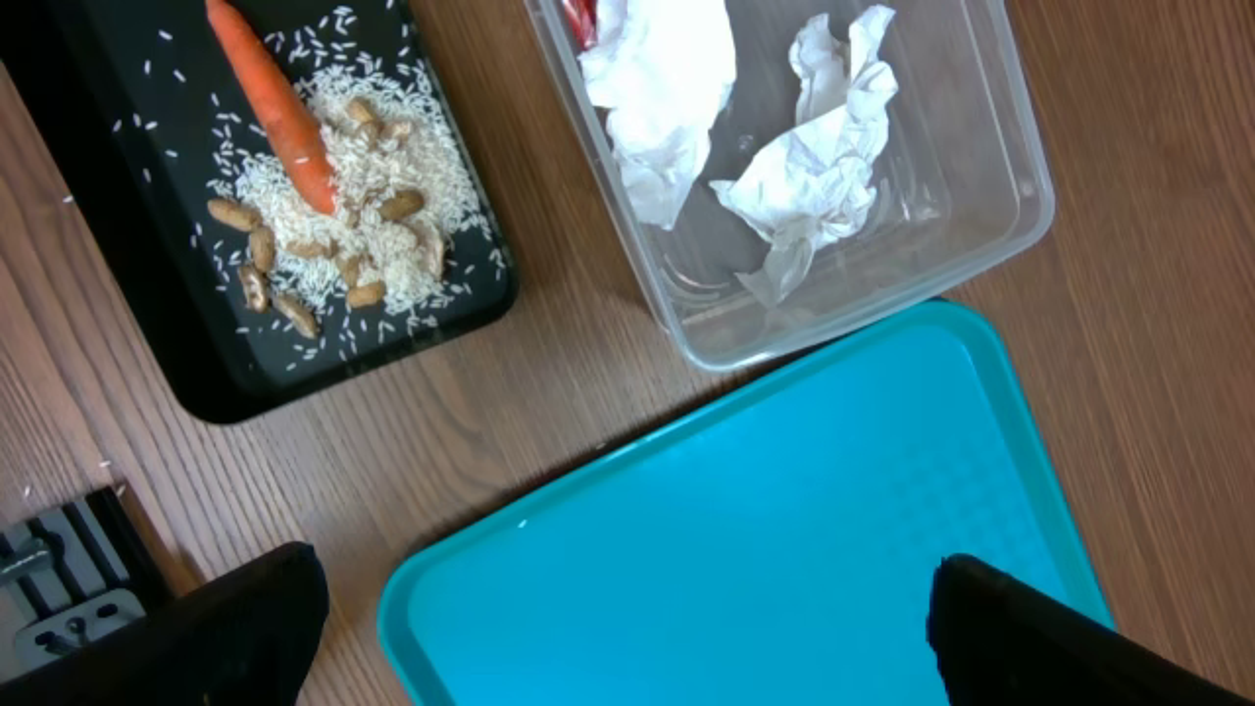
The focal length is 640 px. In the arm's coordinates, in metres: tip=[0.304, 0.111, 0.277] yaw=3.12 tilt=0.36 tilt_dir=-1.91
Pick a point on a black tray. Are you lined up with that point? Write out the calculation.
Black tray: pixel (81, 46)
Going straight down, the gripper lands at: (571, 359)
Error right in the picture ≈ -0.255 m
Error up in the picture ≈ 0.164 m
Picture right, in the arm's axes = (cos(yaw), sin(yaw)) = (cos(3.12), sin(3.12)) = (-1.000, 0.022)
Picture up, in the arm's axes = (-sin(yaw), cos(yaw)) = (-0.022, -1.000)
Move = error right × picture right + error up × picture up = -0.255 × (-1.000, 0.022) + 0.164 × (-0.022, -1.000) = (0.251, -0.170) m
New position = tip + move = (0.304, 0.111) + (0.251, -0.170) = (0.555, -0.059) m
Distance to move = √(0.251² + (-0.170)²) = 0.303 m
Lined up (within 0.02 m)? 0.303 ≥ 0.02, so no
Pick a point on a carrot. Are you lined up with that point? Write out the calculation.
Carrot: pixel (285, 118)
Going straight down, the gripper lands at: (571, 359)
Error right in the picture ≈ -0.146 m
Error up in the picture ≈ 0.125 m
Picture right, in the arm's axes = (cos(yaw), sin(yaw)) = (cos(3.12), sin(3.12)) = (-1.000, 0.022)
Picture up, in the arm's axes = (-sin(yaw), cos(yaw)) = (-0.022, -1.000)
Move = error right × picture right + error up × picture up = -0.146 × (-1.000, 0.022) + 0.125 × (-0.022, -1.000) = (0.143, -0.128) m
New position = tip + move = (0.304, 0.111) + (0.143, -0.128) = (0.447, -0.017) m
Distance to move = √(0.143² + (-0.128)²) = 0.192 m
Lined up (within 0.02 m)? 0.192 ≥ 0.02, so no
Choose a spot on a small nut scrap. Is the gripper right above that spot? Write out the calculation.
Small nut scrap: pixel (232, 214)
Going straight down, the gripper lands at: (571, 359)
Error right in the picture ≈ -0.184 m
Error up in the picture ≈ 0.079 m
Picture right, in the arm's axes = (cos(yaw), sin(yaw)) = (cos(3.12), sin(3.12)) = (-1.000, 0.022)
Picture up, in the arm's axes = (-sin(yaw), cos(yaw)) = (-0.022, -1.000)
Move = error right × picture right + error up × picture up = -0.184 × (-1.000, 0.022) + 0.079 × (-0.022, -1.000) = (0.182, -0.083) m
New position = tip + move = (0.304, 0.111) + (0.182, -0.083) = (0.486, 0.028) m
Distance to move = √(0.182² + (-0.083)²) = 0.200 m
Lined up (within 0.02 m)? 0.200 ≥ 0.02, so no
